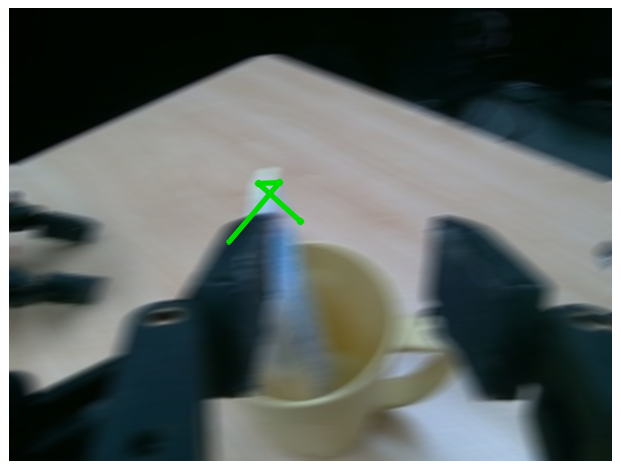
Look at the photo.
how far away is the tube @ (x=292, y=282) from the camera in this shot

155 mm.

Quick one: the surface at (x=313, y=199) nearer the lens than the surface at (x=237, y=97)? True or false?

True.

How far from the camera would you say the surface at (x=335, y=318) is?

240 mm.

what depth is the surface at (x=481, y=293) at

79 mm.

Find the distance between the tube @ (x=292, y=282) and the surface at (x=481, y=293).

86 mm.

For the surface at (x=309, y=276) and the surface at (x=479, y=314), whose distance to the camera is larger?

The surface at (x=309, y=276).

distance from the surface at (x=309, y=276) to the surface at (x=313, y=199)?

170 mm.

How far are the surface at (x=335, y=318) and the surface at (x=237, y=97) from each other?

393 mm.

